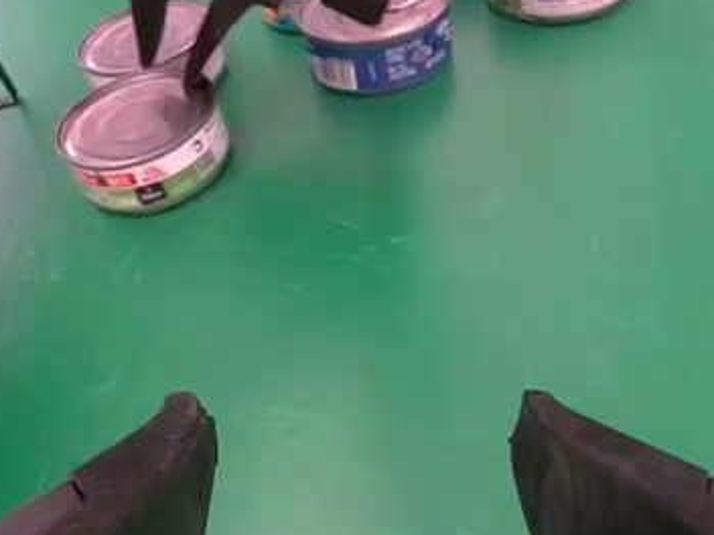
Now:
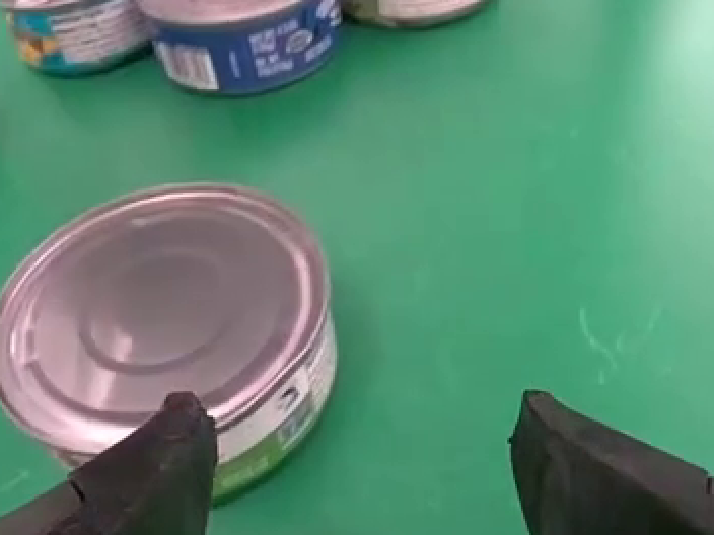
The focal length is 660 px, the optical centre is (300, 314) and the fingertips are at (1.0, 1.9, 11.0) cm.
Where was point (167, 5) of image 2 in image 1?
[322, 25]
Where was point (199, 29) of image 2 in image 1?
[345, 45]
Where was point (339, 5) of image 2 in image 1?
[468, 21]
